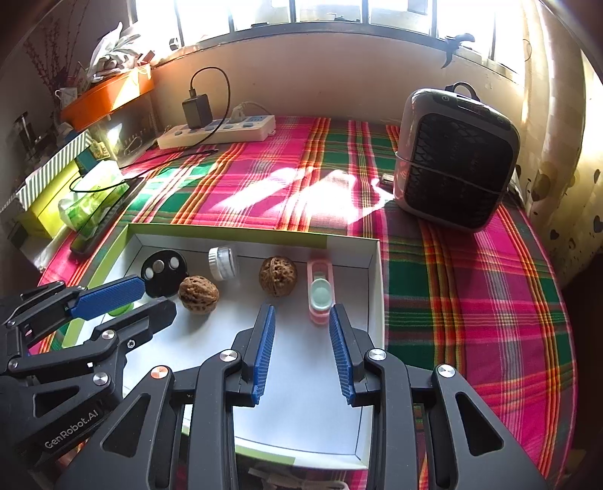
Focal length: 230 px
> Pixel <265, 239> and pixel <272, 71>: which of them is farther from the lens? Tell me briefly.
The more distant is pixel <272, 71>.
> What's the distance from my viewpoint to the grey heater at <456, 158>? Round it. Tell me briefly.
The depth is 0.15m.
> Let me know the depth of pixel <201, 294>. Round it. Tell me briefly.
Roughly 0.15m from the viewpoint.
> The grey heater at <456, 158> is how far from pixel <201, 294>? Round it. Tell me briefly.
Estimated: 0.23m.
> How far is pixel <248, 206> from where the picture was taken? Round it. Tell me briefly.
Close to 0.25m.
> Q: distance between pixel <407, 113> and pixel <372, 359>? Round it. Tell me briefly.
Best guess: 0.20m.
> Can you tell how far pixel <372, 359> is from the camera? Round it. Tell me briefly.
0.08m or so.
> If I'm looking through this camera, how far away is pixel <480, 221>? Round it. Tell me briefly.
0.18m from the camera.
